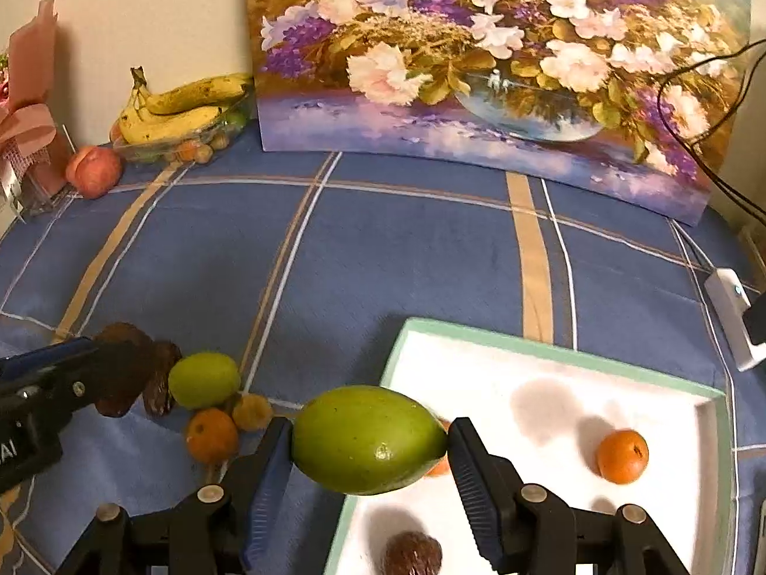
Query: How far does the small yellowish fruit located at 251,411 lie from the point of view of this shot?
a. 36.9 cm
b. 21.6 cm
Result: b
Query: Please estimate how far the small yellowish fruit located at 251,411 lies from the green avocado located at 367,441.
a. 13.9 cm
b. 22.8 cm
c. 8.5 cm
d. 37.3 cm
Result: a
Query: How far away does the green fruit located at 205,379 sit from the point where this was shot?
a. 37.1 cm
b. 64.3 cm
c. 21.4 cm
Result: c
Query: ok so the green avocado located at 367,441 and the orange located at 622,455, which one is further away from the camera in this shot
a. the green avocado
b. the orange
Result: b
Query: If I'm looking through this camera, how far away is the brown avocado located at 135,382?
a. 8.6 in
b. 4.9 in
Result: b
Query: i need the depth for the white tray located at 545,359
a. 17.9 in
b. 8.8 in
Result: b
